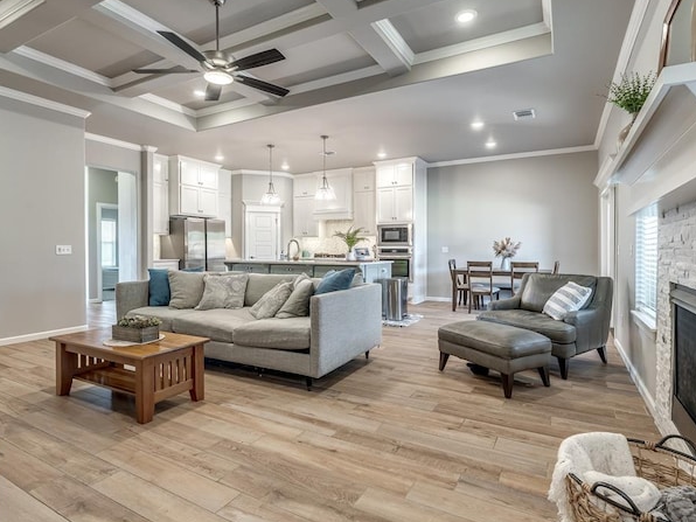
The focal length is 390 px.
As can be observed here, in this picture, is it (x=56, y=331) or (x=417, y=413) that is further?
(x=56, y=331)

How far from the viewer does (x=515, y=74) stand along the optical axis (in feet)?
12.5

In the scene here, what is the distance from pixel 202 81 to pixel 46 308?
3296 millimetres

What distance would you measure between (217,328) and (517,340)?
8.03ft

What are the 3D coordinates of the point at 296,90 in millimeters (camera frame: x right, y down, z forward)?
(-624, -2043, 4688)

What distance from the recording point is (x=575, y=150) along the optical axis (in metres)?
6.71

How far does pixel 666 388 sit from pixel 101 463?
3098mm

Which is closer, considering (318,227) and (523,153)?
(523,153)

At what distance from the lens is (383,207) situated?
24.9 ft

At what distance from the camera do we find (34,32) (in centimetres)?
333

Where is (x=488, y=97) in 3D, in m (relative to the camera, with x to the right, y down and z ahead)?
(1.58, -1.83, 4.40)

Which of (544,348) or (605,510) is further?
(544,348)

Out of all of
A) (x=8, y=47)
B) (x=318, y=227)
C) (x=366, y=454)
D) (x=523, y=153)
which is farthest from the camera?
(x=318, y=227)

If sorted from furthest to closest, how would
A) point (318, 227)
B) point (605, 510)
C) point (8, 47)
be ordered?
point (318, 227) > point (8, 47) > point (605, 510)

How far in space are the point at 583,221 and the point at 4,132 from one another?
8213 millimetres

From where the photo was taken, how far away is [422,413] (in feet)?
8.51

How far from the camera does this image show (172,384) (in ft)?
8.66

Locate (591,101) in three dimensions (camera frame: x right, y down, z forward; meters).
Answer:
(2.83, -1.86, 4.56)

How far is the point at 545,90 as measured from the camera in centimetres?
425

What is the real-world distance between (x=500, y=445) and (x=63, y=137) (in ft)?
18.6

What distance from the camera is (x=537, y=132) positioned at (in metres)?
5.83

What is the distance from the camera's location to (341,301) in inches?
124

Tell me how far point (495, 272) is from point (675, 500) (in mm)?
5546
